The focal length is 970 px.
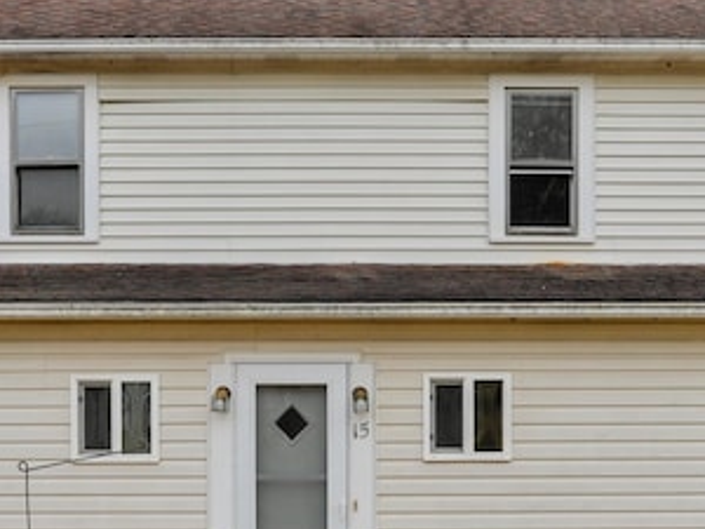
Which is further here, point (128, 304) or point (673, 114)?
point (673, 114)

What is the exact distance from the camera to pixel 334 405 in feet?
24.6

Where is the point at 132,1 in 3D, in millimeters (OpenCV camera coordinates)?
(-2150, -2544, 9706)

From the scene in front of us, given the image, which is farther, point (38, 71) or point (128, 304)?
point (38, 71)

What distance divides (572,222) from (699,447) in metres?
2.24

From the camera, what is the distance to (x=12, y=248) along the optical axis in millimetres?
8287

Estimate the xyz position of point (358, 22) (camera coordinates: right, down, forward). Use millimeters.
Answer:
(46, -2169, 9062)

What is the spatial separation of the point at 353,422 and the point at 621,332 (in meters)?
2.20

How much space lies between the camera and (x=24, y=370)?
735 cm

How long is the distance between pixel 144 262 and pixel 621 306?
3.95 metres

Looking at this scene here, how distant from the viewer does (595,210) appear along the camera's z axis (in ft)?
28.2

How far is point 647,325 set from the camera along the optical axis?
7.59 metres

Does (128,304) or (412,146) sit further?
(412,146)

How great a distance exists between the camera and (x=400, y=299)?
284 inches

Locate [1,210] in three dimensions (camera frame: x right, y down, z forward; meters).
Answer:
(-3.03, -0.46, 8.33)

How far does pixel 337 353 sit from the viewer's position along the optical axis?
752 centimetres

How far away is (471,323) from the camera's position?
24.7 feet

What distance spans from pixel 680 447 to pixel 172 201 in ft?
15.3

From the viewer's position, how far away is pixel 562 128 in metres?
8.77

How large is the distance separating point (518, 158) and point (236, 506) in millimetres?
3884

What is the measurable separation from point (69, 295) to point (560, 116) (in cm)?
452
